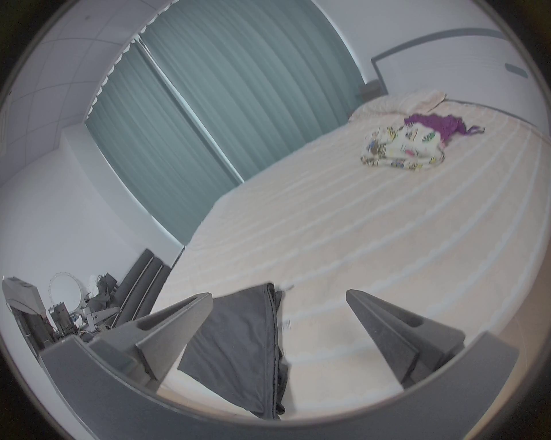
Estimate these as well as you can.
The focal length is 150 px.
Q: How far is pixel column 274, row 168 away from pixel column 268, row 175? (Unit: centimetres) No need to be exact.
A: 12 cm.
Q: Tell me how far into the scene pixel column 268, row 175 sits, measured from the camera. (Unit: centimetres) No need to be exact.
A: 112 cm.
Q: Please compute the straight-line distance between pixel column 184, row 138 and pixel column 235, row 98. (Unit: centimetres) No need to be exact.
A: 73 cm.
Q: Is pixel column 184, row 138 nearer to the camera than pixel column 274, row 168, or the other way round?
A: Pixel column 274, row 168.
Q: Please estimate how far pixel column 358, row 199 lies from pixel column 230, row 106. (Unit: centimetres) No need to be exact.
A: 156 cm.
Q: Pixel column 230, row 106 farther than pixel column 358, row 199 by? (Unit: centimetres) No need to be exact.
A: 87 cm.
Q: which one is more distant pixel column 235, row 98 or pixel column 397, row 286
A: Pixel column 235, row 98.
